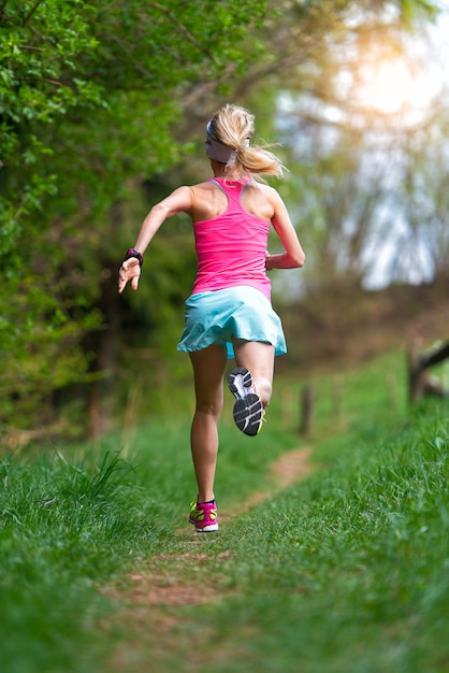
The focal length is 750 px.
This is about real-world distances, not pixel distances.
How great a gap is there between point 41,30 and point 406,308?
76.2ft

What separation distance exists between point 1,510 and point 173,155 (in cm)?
438

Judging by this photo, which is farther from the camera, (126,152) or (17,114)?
(126,152)

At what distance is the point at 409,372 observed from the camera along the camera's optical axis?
39.5 feet

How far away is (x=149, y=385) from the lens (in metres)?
14.2

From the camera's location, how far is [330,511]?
12.4ft

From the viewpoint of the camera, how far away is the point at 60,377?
312 inches

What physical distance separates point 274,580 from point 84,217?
229 inches

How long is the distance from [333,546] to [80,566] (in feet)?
3.03

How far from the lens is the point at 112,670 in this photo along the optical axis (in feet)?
5.92

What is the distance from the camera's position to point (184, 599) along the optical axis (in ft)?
7.89

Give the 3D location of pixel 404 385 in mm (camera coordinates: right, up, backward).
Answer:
(4631, -1258, -19250)

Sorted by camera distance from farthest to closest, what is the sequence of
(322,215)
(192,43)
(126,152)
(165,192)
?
(322,215) > (165,192) > (126,152) > (192,43)

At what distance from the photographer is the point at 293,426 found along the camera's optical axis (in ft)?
53.9

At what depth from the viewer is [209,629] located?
2.06 meters

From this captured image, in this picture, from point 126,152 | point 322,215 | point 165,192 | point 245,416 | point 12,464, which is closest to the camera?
point 245,416

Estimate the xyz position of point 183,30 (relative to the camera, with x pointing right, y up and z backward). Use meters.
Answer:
(-0.29, 2.16, -5.30)

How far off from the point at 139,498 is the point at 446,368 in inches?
335

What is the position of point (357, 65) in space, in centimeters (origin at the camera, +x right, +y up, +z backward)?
(191, 391, -1078)

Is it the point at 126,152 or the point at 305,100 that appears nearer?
the point at 126,152

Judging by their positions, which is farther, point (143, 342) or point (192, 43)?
point (143, 342)

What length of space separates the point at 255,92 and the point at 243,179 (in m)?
8.65

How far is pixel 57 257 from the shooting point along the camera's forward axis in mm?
7207
